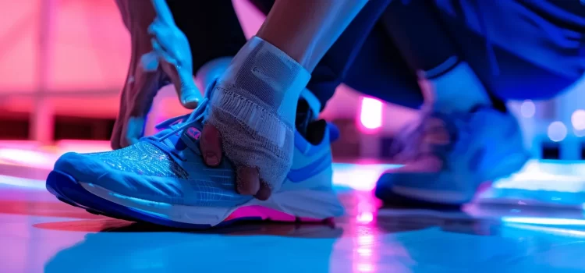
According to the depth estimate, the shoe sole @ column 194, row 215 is 624 mm from the camera.
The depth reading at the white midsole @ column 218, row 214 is 640 mm.
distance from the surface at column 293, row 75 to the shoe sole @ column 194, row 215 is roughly 153 mm
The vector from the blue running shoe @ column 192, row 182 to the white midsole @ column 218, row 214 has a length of 41 mm.
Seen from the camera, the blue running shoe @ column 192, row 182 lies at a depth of 621 mm.
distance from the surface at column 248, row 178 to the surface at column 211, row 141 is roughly 47 mm
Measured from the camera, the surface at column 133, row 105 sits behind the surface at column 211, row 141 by 187 mm.
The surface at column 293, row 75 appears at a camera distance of 618 mm.
